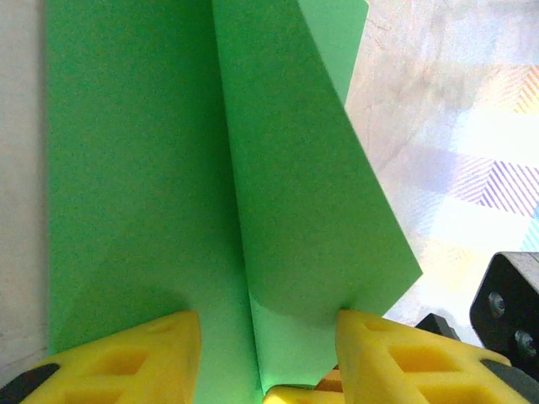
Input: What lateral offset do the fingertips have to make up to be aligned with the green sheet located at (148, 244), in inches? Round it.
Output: 1 in to the left or so.
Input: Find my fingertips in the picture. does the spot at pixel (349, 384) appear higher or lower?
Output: In the picture, the spot at pixel (349, 384) appears lower than the fingertips.
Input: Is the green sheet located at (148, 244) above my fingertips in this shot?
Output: Yes.
